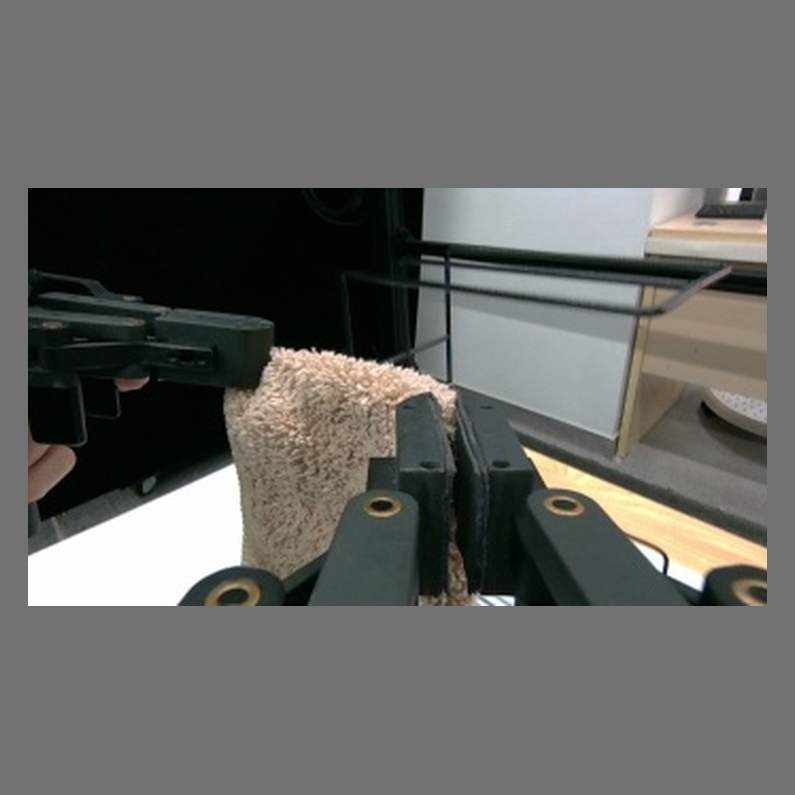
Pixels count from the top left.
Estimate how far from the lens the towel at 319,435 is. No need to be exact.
170 mm
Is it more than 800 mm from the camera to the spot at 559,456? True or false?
true
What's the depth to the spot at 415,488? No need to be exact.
77 mm
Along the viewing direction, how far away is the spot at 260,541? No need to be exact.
189 mm
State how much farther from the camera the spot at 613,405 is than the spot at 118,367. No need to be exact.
1309 mm
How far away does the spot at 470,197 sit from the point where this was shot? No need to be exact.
1541 mm
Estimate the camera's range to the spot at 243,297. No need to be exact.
1403 mm
